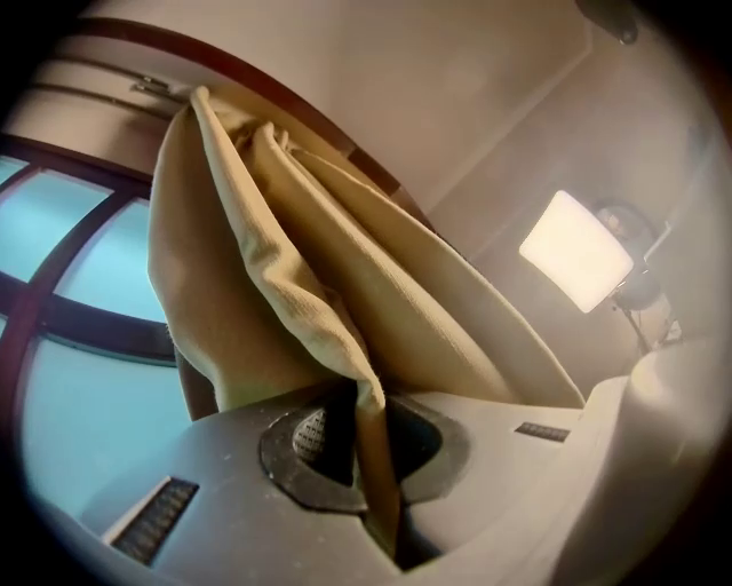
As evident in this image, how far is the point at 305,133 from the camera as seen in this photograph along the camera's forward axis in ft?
1.369

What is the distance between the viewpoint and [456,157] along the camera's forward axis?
123.5 centimetres

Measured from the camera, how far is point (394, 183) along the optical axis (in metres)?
0.562

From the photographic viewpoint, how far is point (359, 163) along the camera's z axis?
527 millimetres
